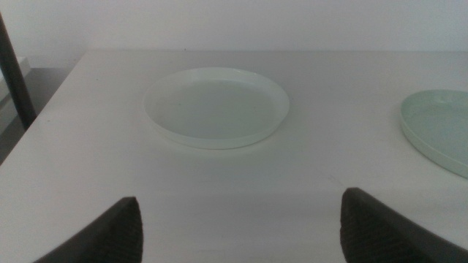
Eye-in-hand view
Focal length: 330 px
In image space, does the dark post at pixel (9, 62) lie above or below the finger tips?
In the image, the dark post at pixel (9, 62) is above the finger tips.
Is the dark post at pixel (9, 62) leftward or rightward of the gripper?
Left, no doubt.
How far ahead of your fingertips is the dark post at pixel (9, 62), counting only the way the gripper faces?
265 mm in the pointing direction.
